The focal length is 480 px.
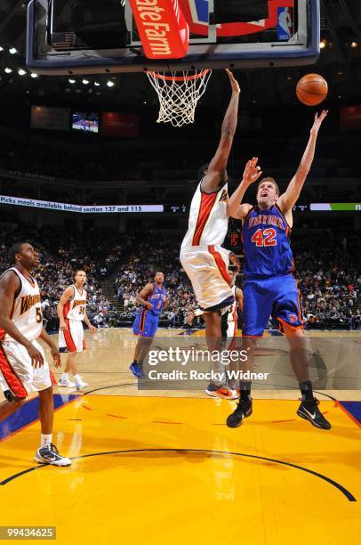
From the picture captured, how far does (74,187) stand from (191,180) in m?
7.10

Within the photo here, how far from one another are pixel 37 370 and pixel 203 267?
177cm

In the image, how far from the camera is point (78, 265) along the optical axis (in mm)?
25172

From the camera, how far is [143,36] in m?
4.13

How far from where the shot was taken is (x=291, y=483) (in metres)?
3.75

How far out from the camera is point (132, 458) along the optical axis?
437 centimetres

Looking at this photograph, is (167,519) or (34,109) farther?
(34,109)

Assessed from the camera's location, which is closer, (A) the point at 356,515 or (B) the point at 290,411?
(A) the point at 356,515

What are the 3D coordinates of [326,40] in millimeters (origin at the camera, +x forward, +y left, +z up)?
(18703, -5711, 9044)

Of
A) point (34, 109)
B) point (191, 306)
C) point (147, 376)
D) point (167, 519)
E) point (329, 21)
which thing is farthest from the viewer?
point (34, 109)

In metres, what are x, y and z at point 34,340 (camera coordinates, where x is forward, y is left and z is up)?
(4.40, 1.34, -0.62)

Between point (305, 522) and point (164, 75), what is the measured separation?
528 centimetres

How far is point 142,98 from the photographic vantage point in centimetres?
2859

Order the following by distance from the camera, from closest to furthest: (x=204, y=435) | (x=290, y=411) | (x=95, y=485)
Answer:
(x=95, y=485), (x=204, y=435), (x=290, y=411)

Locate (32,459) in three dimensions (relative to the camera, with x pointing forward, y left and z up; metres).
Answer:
(4.30, 1.33, -1.68)

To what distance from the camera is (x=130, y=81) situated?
26047 millimetres

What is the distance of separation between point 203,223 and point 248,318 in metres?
0.90

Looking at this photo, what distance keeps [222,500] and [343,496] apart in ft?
2.94

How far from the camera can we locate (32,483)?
12.3 feet

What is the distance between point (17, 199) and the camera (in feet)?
81.7

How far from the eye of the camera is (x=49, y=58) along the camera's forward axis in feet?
14.3

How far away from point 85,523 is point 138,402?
142 inches

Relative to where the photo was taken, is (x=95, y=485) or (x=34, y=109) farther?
(x=34, y=109)
